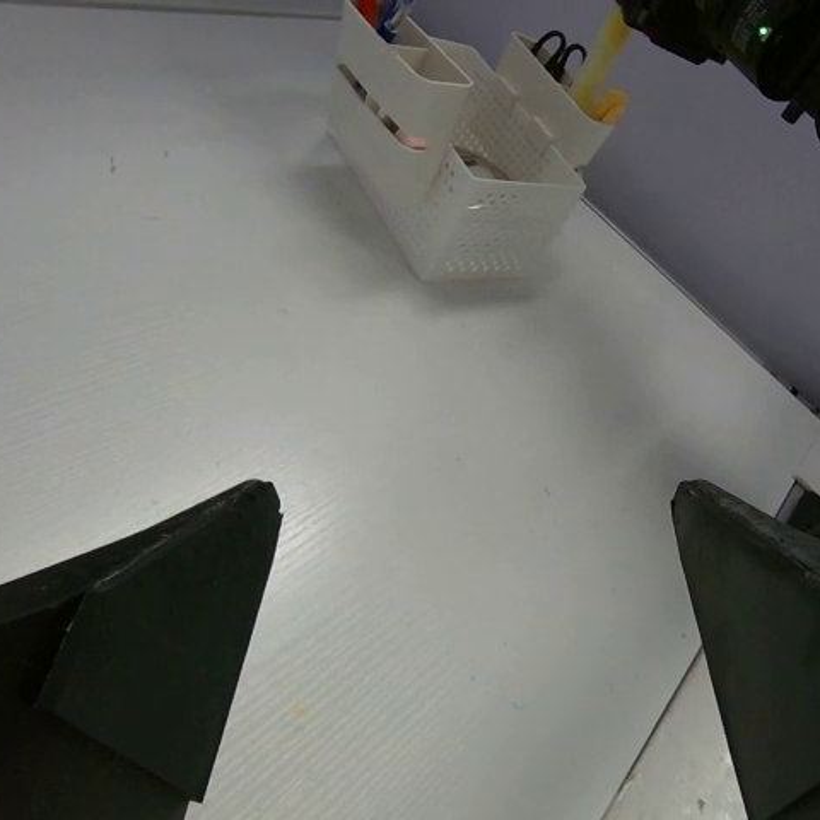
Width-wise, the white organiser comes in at 0.21 metres.
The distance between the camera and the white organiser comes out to 0.50 metres.
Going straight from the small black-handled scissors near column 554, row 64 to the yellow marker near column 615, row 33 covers 0.08 metres.
